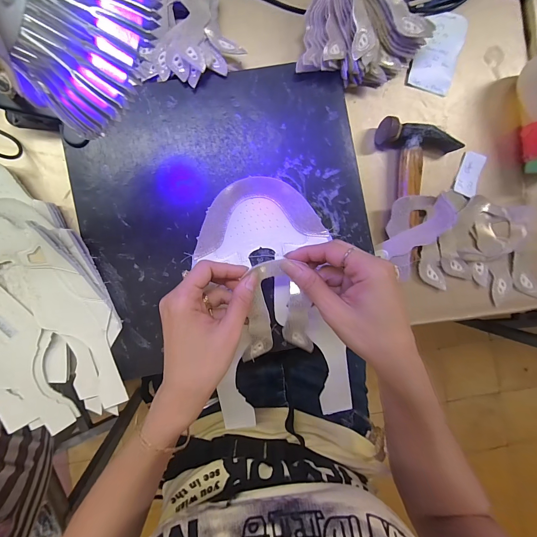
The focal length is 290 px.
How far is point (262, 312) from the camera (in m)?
0.263
